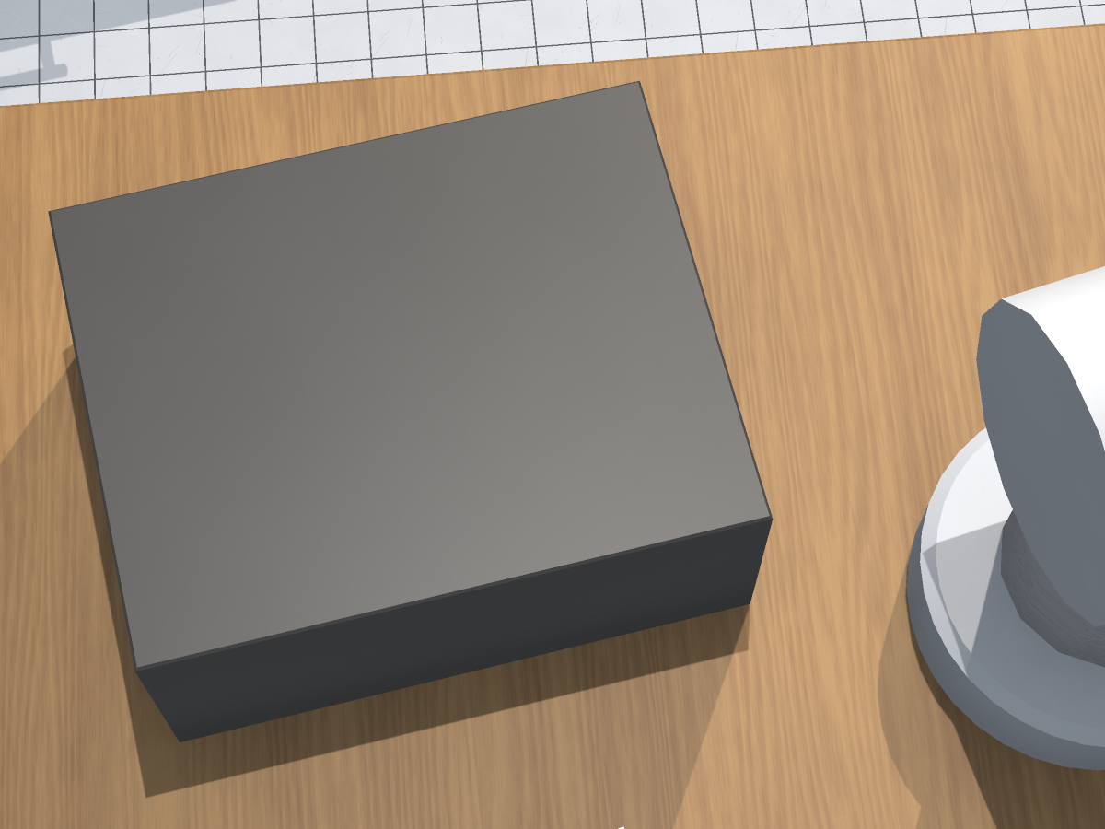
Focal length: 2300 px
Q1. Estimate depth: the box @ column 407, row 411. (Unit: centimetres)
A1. ~63.4 cm

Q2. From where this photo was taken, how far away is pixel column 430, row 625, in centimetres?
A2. ~63.5 cm

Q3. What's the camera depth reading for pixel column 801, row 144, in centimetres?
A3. ~75.5 cm

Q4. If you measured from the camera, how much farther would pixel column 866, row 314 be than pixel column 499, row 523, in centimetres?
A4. ~11.0 cm

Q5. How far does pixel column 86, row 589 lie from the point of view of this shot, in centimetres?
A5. ~69.8 cm

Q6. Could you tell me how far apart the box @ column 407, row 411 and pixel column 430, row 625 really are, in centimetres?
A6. ~6.0 cm

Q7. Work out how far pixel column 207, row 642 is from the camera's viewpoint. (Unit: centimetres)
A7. ~61.0 cm

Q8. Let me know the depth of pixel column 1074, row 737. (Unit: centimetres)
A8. ~64.8 cm

